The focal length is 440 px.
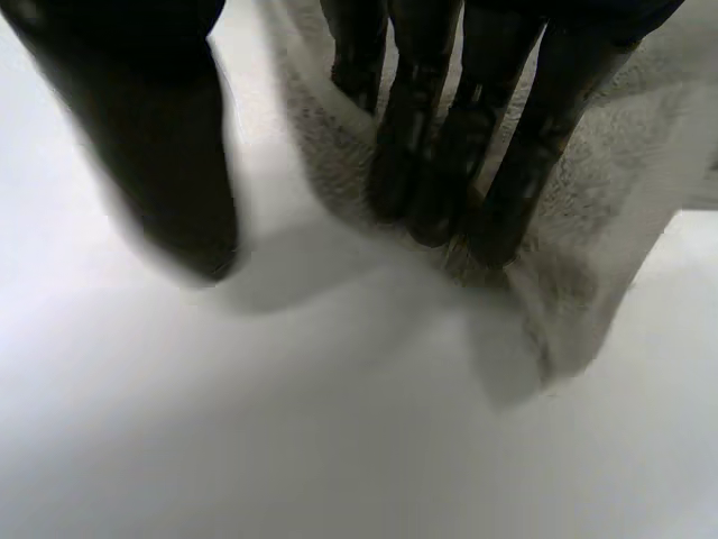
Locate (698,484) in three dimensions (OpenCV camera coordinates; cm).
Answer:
(11.3, 7.2, 14.4)

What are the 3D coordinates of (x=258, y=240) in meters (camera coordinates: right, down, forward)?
(-0.033, -0.009, 0.153)

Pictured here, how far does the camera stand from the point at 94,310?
13.8 centimetres

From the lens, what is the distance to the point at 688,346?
0.541ft

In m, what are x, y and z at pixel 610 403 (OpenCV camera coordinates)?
(0.088, 0.047, 0.151)

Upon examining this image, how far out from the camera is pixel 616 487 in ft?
0.459

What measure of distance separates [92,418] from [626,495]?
16.6 cm

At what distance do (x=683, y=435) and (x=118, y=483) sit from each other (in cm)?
18.1

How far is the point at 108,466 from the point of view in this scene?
0.123 meters

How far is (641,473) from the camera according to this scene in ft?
0.469

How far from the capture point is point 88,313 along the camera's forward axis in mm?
137

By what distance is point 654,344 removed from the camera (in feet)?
0.533

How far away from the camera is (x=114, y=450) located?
12.5 centimetres

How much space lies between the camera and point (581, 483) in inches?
5.46
